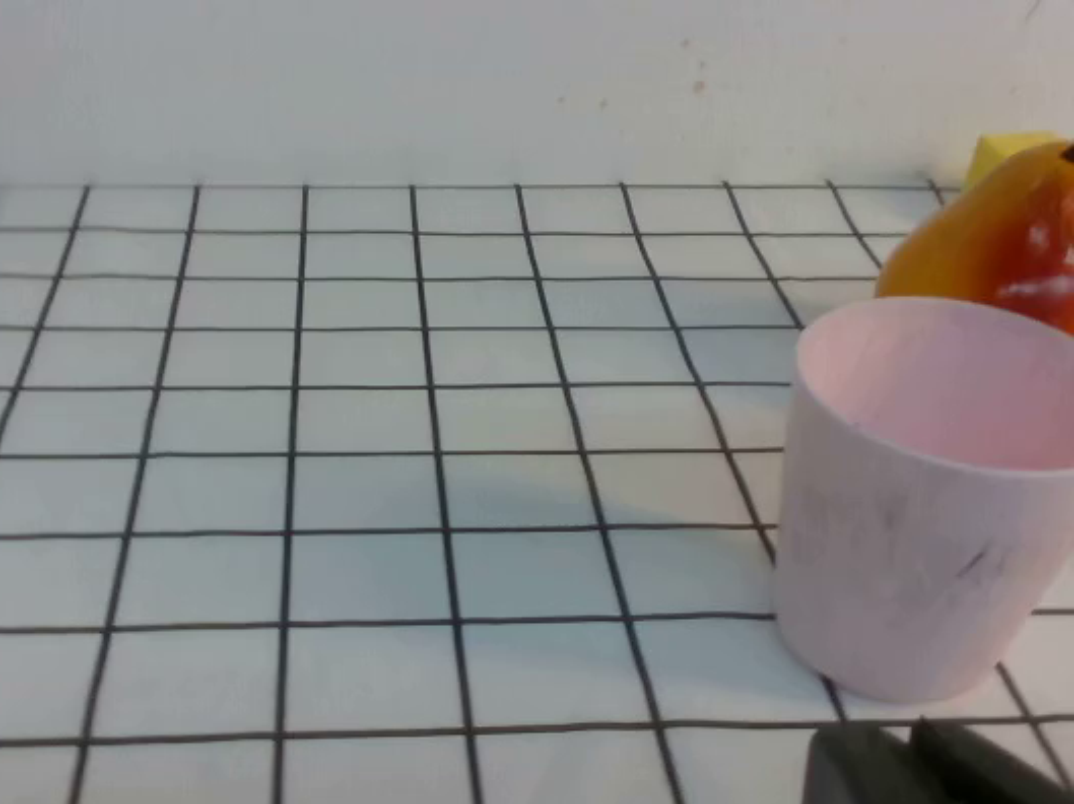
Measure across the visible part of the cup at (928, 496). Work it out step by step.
Actual span: about 11.3 cm
Edges: (913, 702), (943, 299)
Span in pixels = sqrt((943 - 913)^2 + (702 - 299)^2) = 404 px
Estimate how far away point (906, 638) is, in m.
0.333
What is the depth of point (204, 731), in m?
0.339
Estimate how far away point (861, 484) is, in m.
0.309
